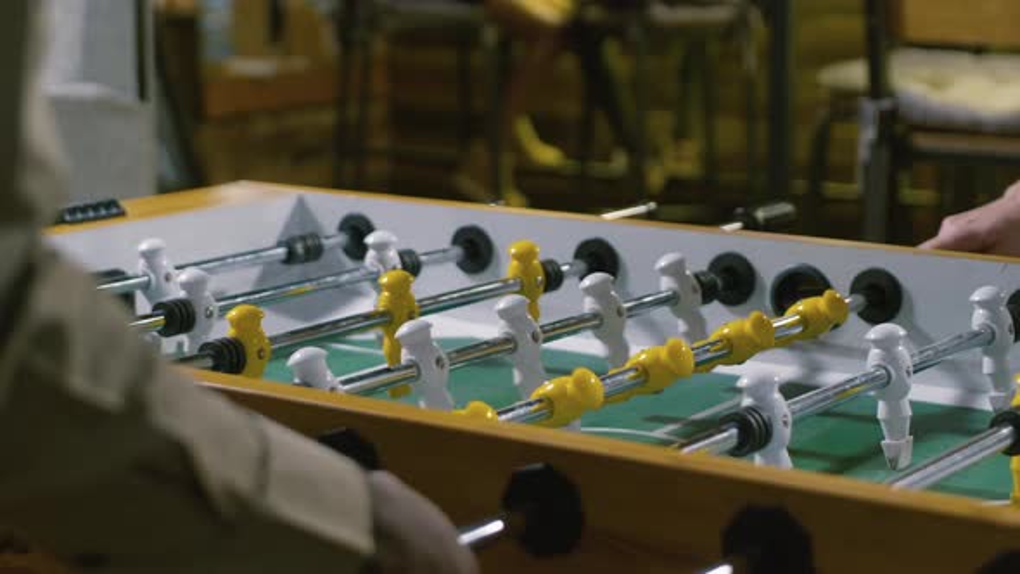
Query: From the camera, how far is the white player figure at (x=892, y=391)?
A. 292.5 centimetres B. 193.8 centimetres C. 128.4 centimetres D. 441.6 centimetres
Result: B
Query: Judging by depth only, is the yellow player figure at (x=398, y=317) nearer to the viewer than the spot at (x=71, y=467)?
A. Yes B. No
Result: B
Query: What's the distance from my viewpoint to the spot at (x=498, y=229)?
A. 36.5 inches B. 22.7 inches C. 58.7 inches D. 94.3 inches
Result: D
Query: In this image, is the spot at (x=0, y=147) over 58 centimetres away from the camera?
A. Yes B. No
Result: A
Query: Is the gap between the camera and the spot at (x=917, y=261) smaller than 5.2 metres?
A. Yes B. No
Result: A
